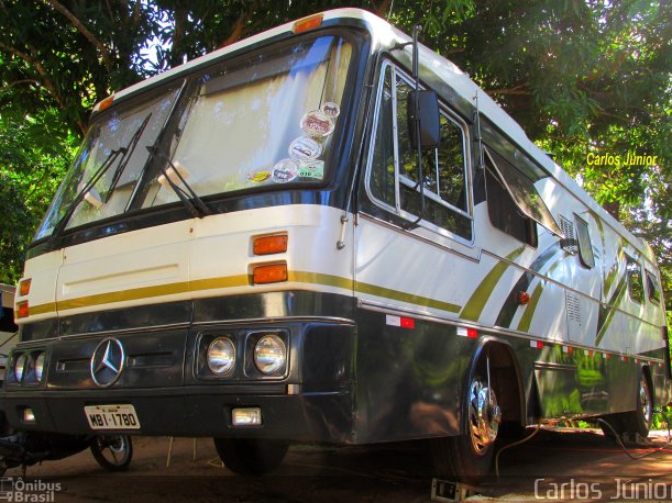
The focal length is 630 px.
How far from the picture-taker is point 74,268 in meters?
3.92

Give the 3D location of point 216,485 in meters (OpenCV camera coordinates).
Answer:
(-1.00, 1.97, 5.28)

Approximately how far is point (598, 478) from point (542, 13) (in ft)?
18.0

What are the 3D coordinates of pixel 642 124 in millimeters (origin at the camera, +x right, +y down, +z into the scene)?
(4867, -2015, 10029)

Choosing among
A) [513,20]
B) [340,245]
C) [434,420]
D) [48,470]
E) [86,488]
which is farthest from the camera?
[513,20]

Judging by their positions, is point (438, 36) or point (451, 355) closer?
point (451, 355)

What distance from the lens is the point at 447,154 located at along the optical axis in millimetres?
4406

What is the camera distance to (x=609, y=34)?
8.67 metres

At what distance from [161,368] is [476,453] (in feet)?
7.75

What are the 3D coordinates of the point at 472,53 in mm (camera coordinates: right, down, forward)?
(1867, -2719, 8649)

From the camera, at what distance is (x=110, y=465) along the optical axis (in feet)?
20.6

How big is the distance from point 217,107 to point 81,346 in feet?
5.46

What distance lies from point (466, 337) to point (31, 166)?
35.9 ft

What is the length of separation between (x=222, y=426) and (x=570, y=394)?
13.0ft

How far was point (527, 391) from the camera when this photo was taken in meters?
4.98

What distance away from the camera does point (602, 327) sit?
739cm

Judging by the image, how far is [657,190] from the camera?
620 inches

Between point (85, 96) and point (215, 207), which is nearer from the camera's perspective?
point (215, 207)

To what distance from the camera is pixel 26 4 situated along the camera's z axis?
296 inches

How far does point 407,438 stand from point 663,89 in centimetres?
807

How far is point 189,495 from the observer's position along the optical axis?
488cm

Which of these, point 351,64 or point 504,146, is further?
point 504,146

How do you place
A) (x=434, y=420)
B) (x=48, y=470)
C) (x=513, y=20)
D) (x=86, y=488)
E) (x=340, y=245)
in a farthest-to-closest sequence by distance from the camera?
(x=513, y=20) → (x=48, y=470) → (x=86, y=488) → (x=434, y=420) → (x=340, y=245)
